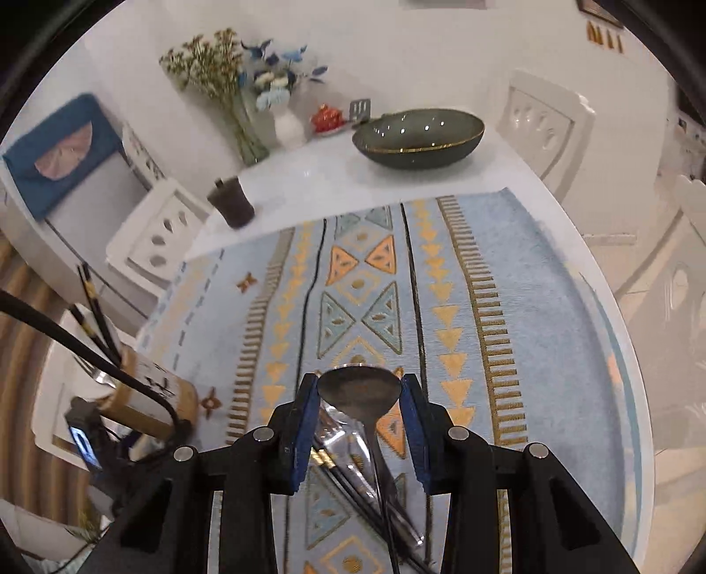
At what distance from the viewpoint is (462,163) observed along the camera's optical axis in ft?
1.41

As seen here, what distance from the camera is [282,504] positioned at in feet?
0.66

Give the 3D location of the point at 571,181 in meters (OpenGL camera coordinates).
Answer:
(0.411, 0.251, -0.348)

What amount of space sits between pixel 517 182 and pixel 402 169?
20.8 centimetres

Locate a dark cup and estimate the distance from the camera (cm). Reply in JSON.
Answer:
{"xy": [232, 201], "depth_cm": 47.1}

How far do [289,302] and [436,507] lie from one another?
0.28 metres

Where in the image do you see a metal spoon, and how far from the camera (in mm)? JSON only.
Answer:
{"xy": [360, 390], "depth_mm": 122}

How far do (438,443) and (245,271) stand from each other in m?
0.42

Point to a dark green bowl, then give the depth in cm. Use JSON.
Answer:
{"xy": [419, 137], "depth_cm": 47.7}

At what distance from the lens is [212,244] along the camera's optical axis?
20.66 inches

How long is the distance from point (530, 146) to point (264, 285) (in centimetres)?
64.8

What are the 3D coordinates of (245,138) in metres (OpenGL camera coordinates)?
(-0.353, 0.566, -0.703)

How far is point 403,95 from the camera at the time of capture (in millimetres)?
633

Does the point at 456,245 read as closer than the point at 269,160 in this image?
Yes

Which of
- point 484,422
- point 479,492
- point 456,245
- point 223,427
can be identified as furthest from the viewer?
point 456,245

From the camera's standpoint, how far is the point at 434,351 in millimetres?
246

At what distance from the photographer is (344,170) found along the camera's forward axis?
52.8 cm

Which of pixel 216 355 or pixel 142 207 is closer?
pixel 216 355

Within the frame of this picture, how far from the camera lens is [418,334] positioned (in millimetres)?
260

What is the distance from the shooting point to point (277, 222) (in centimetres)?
48.0
